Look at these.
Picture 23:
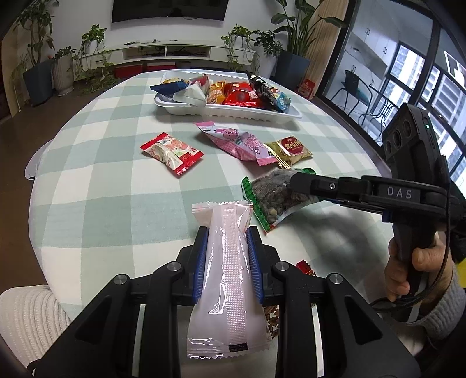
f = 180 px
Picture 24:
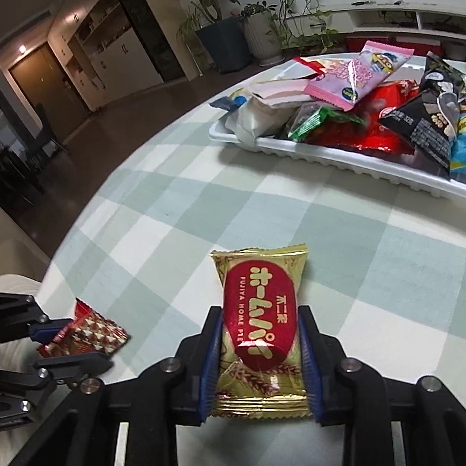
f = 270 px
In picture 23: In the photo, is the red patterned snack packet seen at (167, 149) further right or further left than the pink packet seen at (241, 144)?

Left

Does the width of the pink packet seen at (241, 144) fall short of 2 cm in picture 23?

No

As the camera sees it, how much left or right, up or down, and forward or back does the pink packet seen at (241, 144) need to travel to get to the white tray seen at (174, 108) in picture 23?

11.2 cm to the left / 7.8 cm up / 3.7 cm forward

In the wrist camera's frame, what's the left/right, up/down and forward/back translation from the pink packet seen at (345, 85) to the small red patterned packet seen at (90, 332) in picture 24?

18.0 cm to the left / 17.7 cm down / 1.4 cm back

